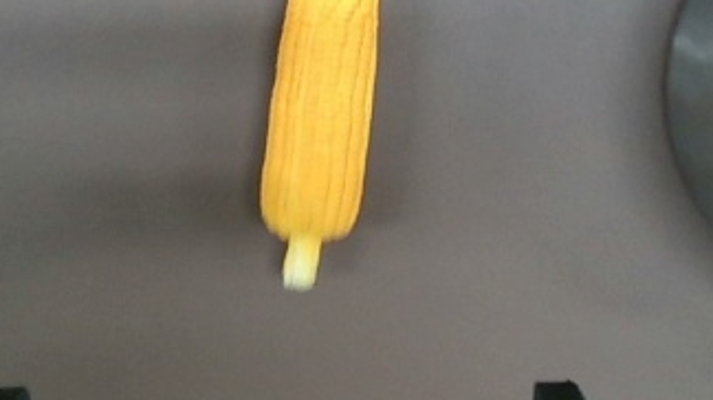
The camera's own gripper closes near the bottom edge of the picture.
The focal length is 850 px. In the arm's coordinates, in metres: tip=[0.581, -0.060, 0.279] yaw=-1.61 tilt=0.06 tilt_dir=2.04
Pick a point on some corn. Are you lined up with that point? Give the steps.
Corn: pixel (324, 82)
Where the gripper would land: (341, 138)
Error right in the image ≈ -0.008 m
Error up in the image ≈ 0.027 m
Image right, in the arm's axes = (cos(yaw), sin(yaw)) = (cos(-1.61), sin(-1.61)) = (-0.039, -0.999)
Image up, in the arm's axes = (-sin(yaw), cos(yaw)) = (0.999, -0.039)
Move = error right × image right + error up × image up = -0.008 × (-0.039, -0.999) + 0.027 × (0.999, -0.039) = (0.027, 0.007) m
Goal = tip + move = (0.581, -0.060) + (0.027, 0.007) = (0.608, -0.053) m
Distance to move = √(0.027² + 0.007²) = 0.028 m
Lined up (within 0.02 m)? 0.028 ≥ 0.02, so no
